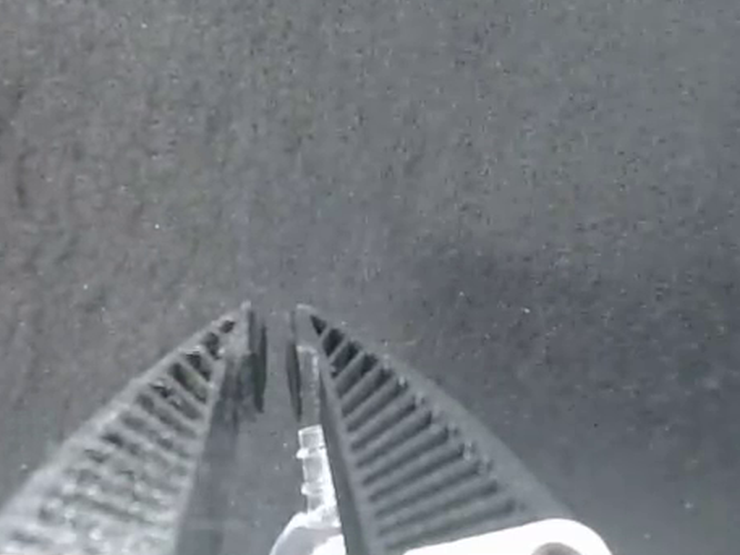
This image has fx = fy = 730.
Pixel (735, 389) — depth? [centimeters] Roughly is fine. Approximately 17 cm
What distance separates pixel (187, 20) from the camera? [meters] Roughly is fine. Approximately 0.19 m
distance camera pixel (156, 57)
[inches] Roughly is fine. Approximately 7 in
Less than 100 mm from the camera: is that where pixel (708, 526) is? No
